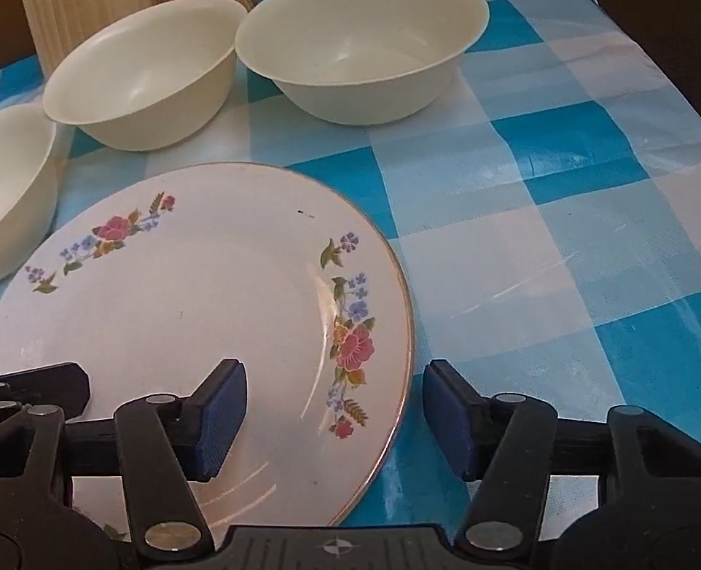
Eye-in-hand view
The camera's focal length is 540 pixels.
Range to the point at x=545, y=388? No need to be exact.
16 cm

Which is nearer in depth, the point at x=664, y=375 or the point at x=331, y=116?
the point at x=664, y=375

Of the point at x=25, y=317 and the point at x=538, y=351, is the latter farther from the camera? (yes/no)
no

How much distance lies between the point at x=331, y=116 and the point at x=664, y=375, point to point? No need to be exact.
17 cm

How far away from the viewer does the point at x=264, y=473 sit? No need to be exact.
15 cm

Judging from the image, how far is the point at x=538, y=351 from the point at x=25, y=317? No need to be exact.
20 cm

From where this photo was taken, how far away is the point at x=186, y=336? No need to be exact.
19 cm

